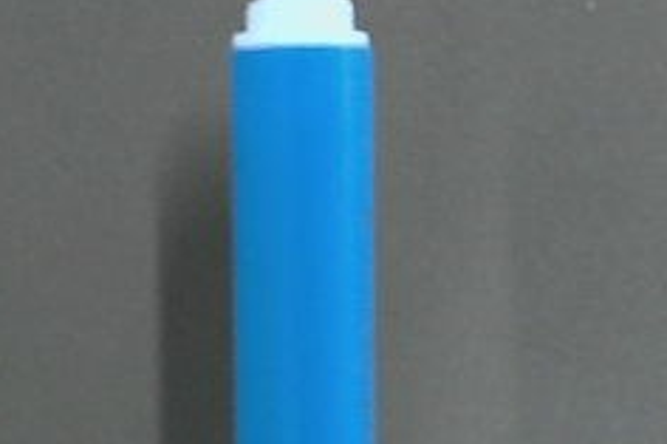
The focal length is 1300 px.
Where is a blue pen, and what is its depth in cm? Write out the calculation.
Location: (300, 134)
Edge pixels: (234, 388), (370, 387)
Span in the image = √((370 - 234)² + (388 - 387)²) = 136 px
Physical span ≈ 1.6 cm
Depth = focal length · physical span / span in the image = 1300 · 1.6 / 136 = 15.3 cm
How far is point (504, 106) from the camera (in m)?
0.19
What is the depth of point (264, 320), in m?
0.15
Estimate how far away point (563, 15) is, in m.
0.19
